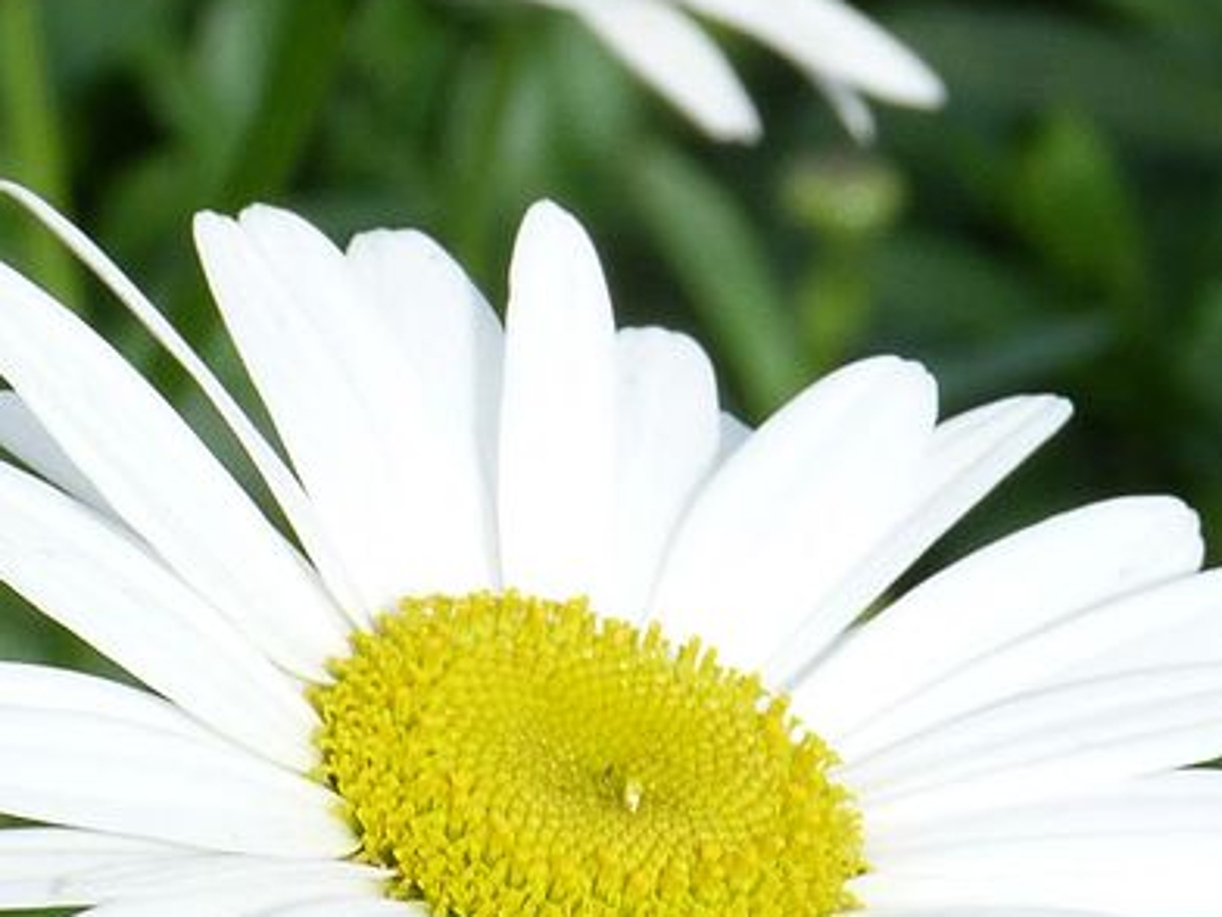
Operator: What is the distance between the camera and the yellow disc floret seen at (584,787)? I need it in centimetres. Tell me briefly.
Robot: About 25.0 centimeters from the camera.
